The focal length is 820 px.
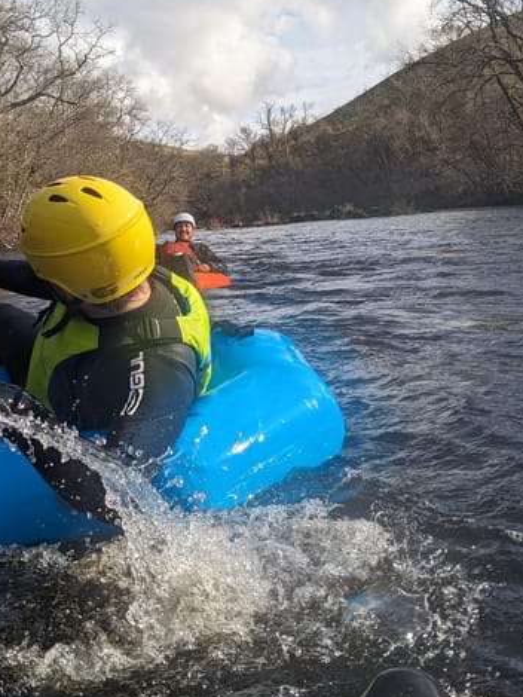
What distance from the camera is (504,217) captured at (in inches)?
756

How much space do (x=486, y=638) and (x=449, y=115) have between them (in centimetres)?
3128

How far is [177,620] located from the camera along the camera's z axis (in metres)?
2.48

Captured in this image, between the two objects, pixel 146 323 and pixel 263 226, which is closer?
pixel 146 323

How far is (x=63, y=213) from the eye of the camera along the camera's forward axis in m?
2.56

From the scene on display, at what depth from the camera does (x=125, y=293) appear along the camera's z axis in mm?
2731

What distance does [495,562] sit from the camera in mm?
2734

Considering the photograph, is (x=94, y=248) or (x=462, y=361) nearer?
(x=94, y=248)

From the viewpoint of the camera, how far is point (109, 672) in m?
2.24

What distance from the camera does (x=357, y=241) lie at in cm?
1718

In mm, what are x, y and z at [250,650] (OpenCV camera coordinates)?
(-32, 853, 2313)

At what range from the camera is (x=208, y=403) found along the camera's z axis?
3.26 metres

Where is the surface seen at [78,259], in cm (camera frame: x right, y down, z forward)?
(-57, -28, 255)

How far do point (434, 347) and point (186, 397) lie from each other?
343cm

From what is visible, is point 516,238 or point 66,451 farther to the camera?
point 516,238

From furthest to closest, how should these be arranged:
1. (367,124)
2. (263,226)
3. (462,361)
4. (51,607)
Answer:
(367,124)
(263,226)
(462,361)
(51,607)

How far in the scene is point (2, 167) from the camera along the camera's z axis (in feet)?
71.3

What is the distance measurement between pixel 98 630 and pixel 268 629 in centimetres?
51

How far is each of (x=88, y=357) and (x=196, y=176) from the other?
45917mm

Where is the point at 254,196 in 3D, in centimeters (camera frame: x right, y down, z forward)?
(-40, -891, 4847)

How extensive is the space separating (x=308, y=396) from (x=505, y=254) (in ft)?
26.3

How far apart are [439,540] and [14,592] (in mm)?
1476

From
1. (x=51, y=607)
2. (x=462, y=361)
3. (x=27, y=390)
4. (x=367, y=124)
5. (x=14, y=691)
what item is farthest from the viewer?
(x=367, y=124)
